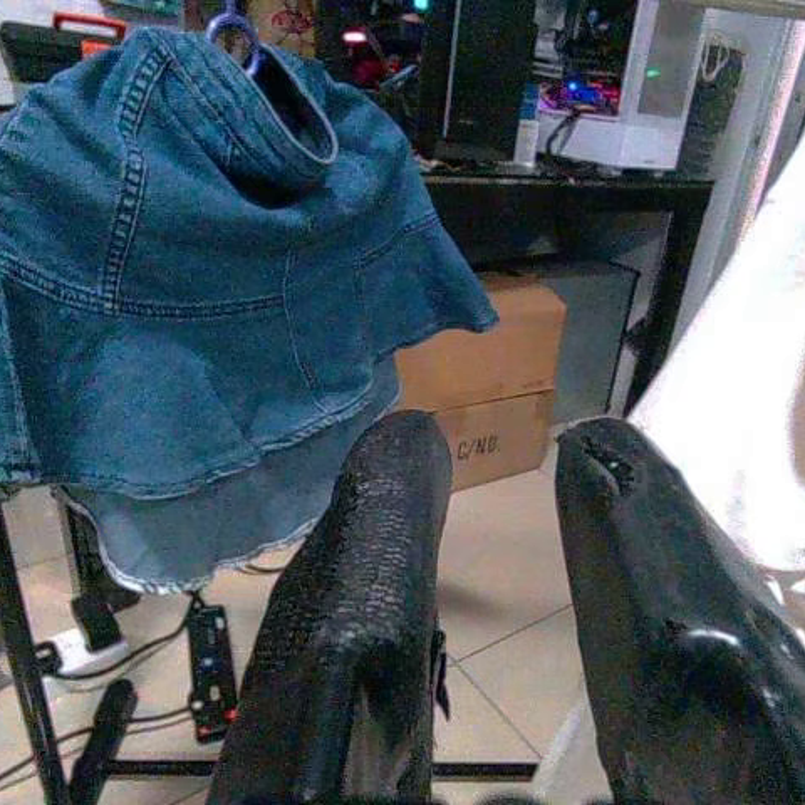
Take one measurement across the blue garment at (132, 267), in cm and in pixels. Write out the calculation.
Physical span ≈ 27.2 cm
Edge pixels: (40, 87), (237, 471)
Span in the image = √((237 - 40)² + (471 - 87)²) = 432 px
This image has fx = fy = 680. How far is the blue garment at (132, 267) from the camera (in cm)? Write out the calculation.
Distance = focal length · physical span / span in the image = 680 · 27.2 / 432 = 42.8 cm
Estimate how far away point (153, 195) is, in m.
0.410
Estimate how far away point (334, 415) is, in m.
0.572
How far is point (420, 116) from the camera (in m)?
1.097
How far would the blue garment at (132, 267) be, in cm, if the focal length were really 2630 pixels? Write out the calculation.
Distance = focal length · physical span / span in the image = 2630 · 27.2 / 432 = 165.6 cm
